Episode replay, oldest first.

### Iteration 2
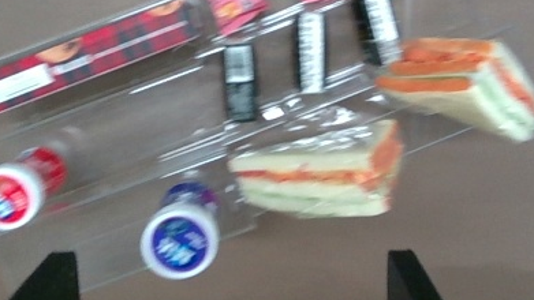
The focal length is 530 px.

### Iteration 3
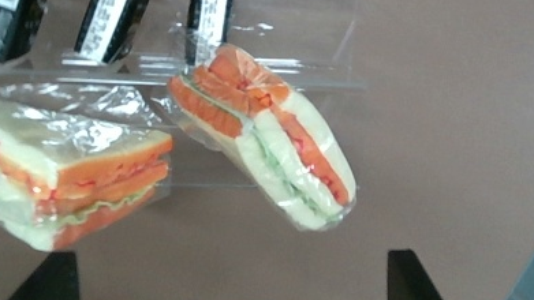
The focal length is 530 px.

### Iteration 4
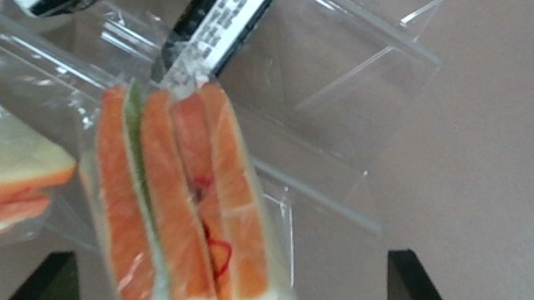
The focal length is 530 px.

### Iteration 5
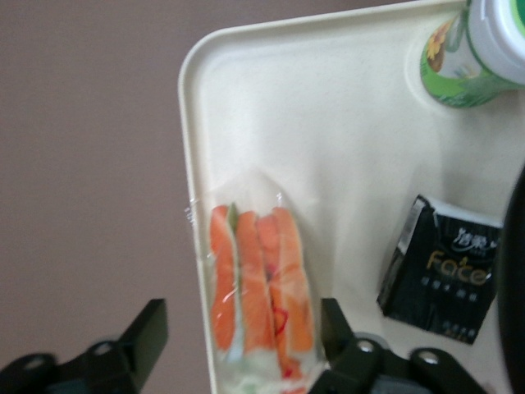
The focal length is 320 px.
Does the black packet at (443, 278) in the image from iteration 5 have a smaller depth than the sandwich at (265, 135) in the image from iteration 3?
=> yes

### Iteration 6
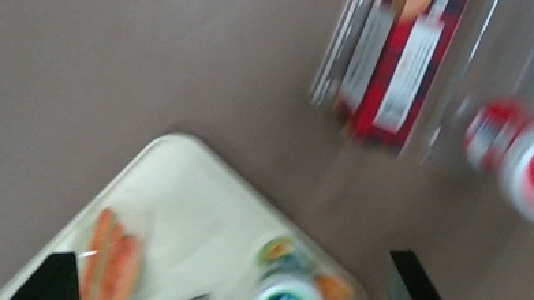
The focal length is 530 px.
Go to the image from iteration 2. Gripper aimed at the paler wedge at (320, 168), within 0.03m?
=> no
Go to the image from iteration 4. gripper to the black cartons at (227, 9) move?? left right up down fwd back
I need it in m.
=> left 0.009m, up 0.072m, forward 0.080m
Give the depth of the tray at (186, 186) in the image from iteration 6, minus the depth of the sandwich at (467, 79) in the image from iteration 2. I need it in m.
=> 0.109m
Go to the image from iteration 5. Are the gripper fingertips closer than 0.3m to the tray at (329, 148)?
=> yes
